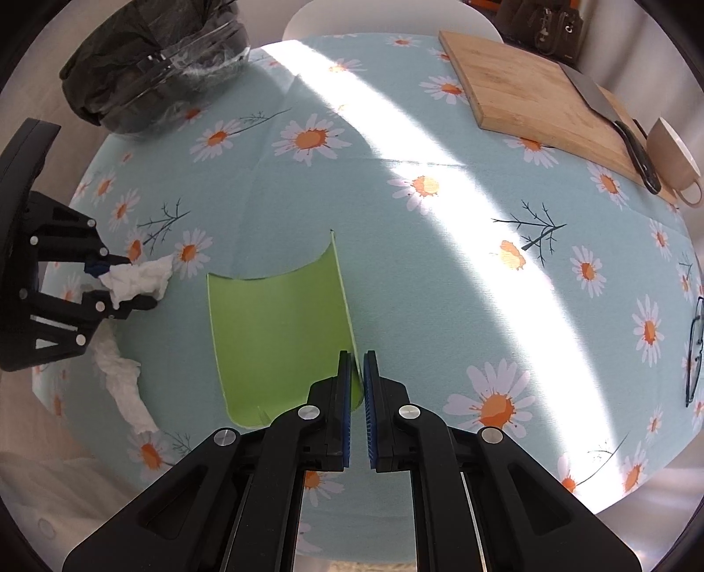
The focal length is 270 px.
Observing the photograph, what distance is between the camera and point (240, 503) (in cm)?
5.2

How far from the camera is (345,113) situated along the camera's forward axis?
0.204 m

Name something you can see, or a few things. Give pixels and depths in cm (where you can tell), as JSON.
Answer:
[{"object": "black bag", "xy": [154, 71]}, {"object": "curved green plastic sheet", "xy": [277, 335], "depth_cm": 15.1}, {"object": "cleaver", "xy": [612, 119]}, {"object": "beige cup", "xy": [676, 154]}, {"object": "wooden cutting board", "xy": [537, 93]}]

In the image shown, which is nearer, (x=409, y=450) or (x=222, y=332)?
(x=409, y=450)

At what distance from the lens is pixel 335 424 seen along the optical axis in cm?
7.5

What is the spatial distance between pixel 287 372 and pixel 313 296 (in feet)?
0.152

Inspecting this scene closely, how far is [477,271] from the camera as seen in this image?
15.4 centimetres

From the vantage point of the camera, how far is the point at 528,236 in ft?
0.516

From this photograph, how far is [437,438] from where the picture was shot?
63mm

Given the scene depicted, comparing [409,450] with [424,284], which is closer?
[409,450]

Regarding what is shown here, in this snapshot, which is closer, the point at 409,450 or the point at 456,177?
the point at 409,450

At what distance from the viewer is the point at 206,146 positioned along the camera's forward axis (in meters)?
0.212

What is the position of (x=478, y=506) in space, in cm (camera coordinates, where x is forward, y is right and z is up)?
(5.0, 3.5, -5.8)

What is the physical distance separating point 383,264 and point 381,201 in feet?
0.150

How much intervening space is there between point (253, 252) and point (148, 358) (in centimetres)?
11.6

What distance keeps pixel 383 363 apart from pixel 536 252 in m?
0.129

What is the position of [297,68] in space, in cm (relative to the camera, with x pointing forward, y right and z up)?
(24.3, -6.5, 27.4)

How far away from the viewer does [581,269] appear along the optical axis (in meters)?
0.147
